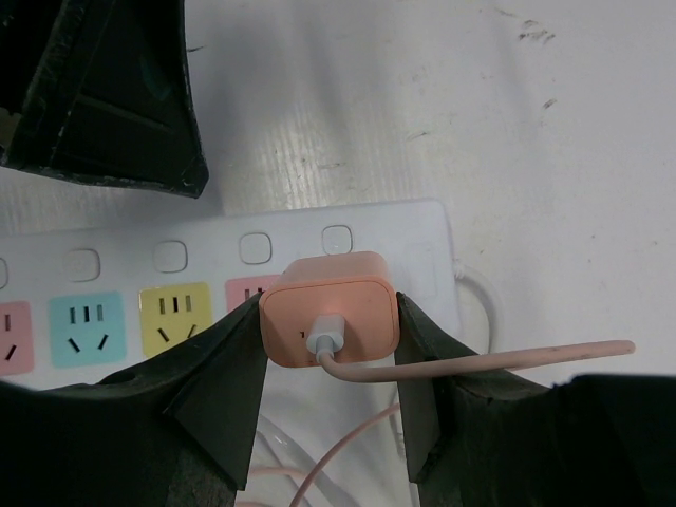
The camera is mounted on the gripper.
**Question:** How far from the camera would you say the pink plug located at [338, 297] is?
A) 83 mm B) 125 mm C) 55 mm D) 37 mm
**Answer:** B

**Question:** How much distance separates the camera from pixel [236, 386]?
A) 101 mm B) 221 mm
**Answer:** A

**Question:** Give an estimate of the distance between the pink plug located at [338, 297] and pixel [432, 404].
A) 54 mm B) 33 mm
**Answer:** A

